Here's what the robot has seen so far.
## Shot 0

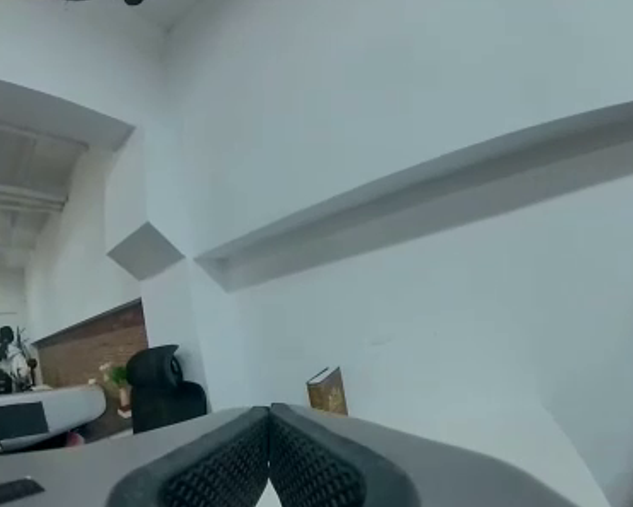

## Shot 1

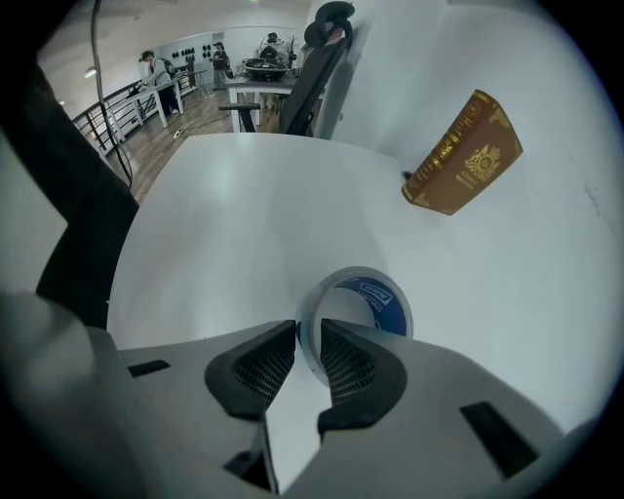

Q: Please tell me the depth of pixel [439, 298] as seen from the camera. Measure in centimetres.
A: Approximately 18.4 centimeters.
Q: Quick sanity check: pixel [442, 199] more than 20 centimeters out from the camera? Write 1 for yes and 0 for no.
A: 1
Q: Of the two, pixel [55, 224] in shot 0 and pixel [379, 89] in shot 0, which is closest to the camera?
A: Closer: pixel [379, 89] in shot 0
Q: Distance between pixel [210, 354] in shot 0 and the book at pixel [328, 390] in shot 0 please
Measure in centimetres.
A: Roughly 45.5 centimeters.
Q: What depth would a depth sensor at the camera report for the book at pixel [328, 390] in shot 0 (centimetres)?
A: That's 70.3 centimeters.
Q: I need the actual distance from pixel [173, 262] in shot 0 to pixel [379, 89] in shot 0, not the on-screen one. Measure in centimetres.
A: That's roughly 93.5 centimeters.
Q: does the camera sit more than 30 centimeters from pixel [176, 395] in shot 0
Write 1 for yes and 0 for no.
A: 1
